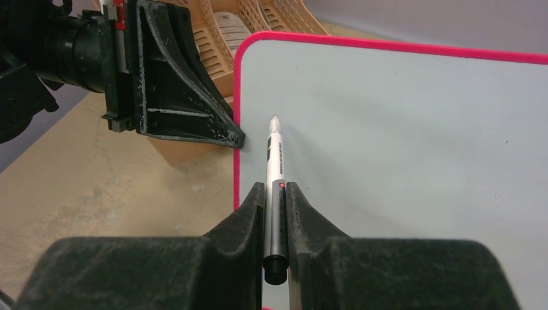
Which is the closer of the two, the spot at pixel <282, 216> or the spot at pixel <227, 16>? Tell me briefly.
Looks like the spot at pixel <282, 216>.
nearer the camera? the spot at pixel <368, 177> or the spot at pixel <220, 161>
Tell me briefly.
The spot at pixel <368, 177>.
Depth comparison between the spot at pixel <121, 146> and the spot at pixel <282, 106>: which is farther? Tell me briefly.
My answer is the spot at pixel <121, 146>.
